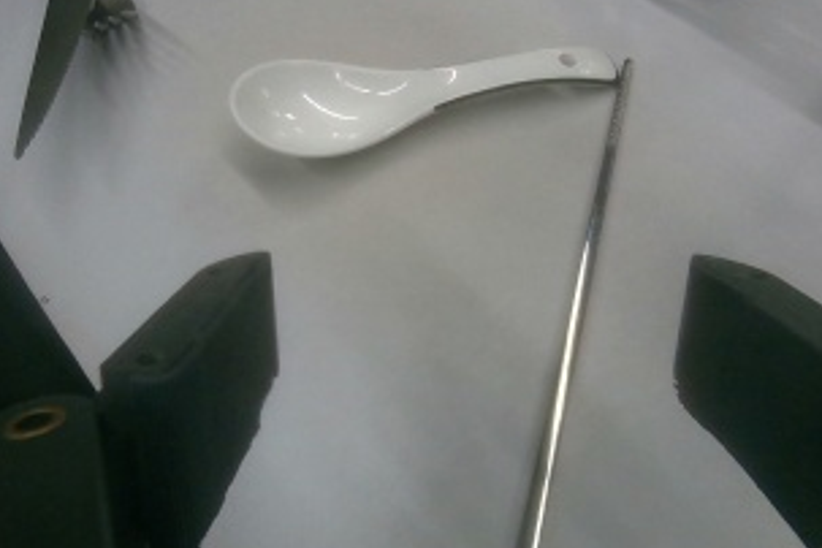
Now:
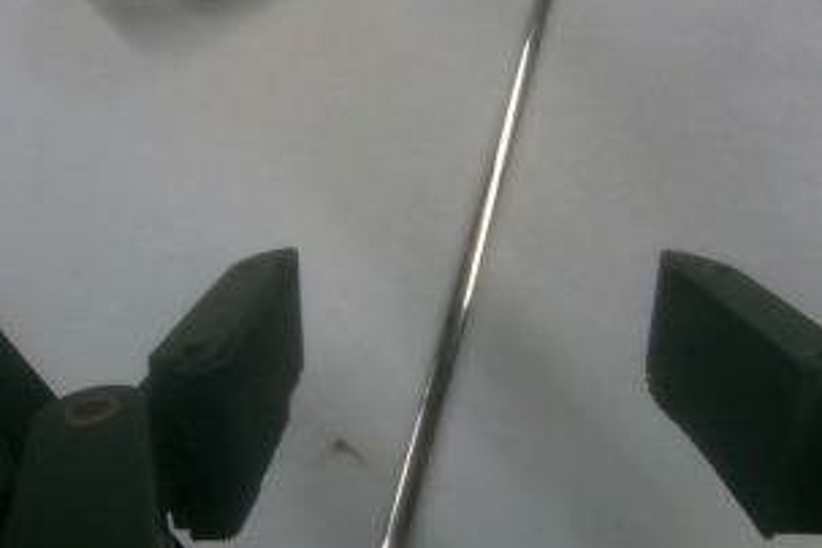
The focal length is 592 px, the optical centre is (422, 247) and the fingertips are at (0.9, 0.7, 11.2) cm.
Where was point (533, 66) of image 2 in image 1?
[602, 216]
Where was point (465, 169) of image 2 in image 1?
[547, 304]
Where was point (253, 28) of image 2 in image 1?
[368, 188]
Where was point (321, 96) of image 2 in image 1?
[422, 241]
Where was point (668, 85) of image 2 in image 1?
[721, 231]
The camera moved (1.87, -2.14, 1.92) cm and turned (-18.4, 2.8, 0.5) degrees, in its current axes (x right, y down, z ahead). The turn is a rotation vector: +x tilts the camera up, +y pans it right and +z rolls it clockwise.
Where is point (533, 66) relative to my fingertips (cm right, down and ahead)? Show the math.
In image 1: (602, 216)
Lens distortion: small
Without the rotation = (602, 216) rotated by (18.4, -2.8, -0.5) degrees = (581, 15)
Parallax in y = 15 − 66 = -51 px
Pixels from centre = 15 − 247 = -232 px
Depth = (focal length × move down − pixels from centre × move ahead) / parallax = (592 × (-2.14) − (-232) × 1.92) / (-51) = (-1266.88 − (-445.44)) / (-51) = -821.44 / (-51) = 16.1 cm
Right of the camera = (x − centre x) × depth / focal length = (533 − 422) × 16.1 / 592 = 3.0 cm
Down from the camera = (y − centre y) × depth / focal length = (66 − 247) × 16.1 / 592 = -4.9 cm
Offset = (right, down, depth) − fingertips = (3.0, -4.9, 16.1) − (0.9, 0.7, 11.2) = (2.1, -5.6, 4.9) cm
Between the fingers? no
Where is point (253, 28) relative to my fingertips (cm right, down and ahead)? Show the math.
In image 1: (368, 188)
Lens distortion: small
Without the rotation = (368, 188) rotated by (18.4, -2.8, -0.5) degrees = (331, -18)
Parallax in x = 331 − 253 = 78 px
Pixels from centre = 331 − 422 = -91 px
Depth = (focal length × move right − pixels from centre × move ahead) / parallax = (592 × 1.87 − (-91) × 1.92) / 78 = (1107.04 − (-174.72)) / 78 = 1281.76 / 78 = 16.4 cm
Right of the camera = (x − centre x) × depth / focal length = (253 − 422) × 16.4 / 592 = -4.7 cm
Down from the camera = (y − centre y) × depth / focal length = (28 − 247) × 16.4 / 592 = -6.1 cm
Offset = (right, down, depth) − fingertips = (-4.7, -6.1, 16.4) − (0.9, 0.7, 11.2) = (-5.6, -6.8, 5.2) cm
Between the fingers? no
